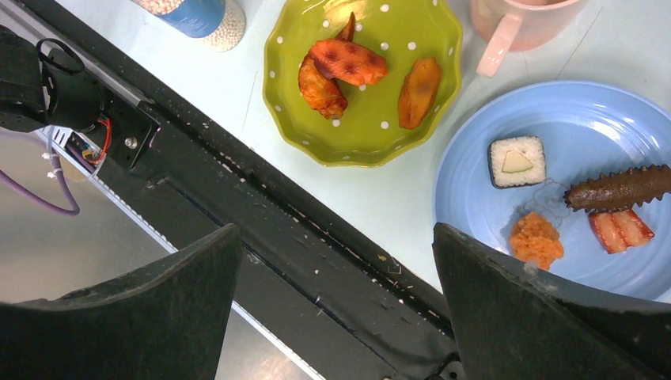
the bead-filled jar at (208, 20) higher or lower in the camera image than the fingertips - higher
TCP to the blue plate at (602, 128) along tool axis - 13.5 cm
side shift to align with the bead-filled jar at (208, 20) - left 12.6 cm
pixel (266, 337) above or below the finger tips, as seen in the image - below
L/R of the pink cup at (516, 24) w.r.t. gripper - right
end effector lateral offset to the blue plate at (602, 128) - right 21.9 cm
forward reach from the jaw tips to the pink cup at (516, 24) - 15.8 cm
